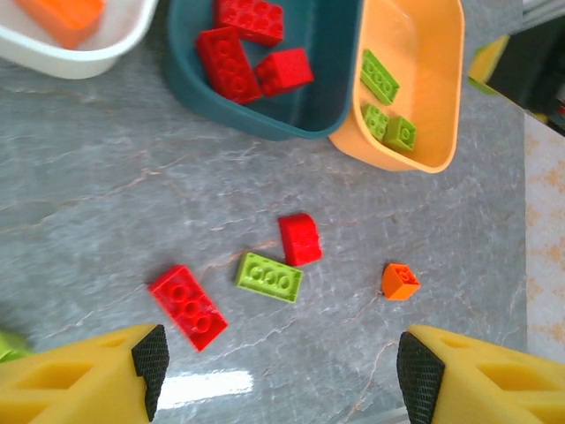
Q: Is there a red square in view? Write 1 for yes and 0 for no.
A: 1
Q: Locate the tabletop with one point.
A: <97, 194>
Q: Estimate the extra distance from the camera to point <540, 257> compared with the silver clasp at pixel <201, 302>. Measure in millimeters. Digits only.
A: Not visible.
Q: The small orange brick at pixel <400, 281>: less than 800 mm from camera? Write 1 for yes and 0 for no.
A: 1
